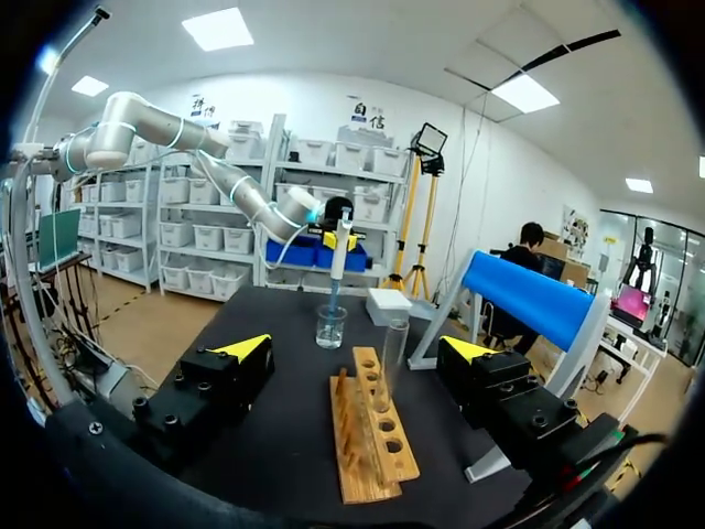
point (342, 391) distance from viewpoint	317 mm
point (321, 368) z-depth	416 mm
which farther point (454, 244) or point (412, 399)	Point (454, 244)
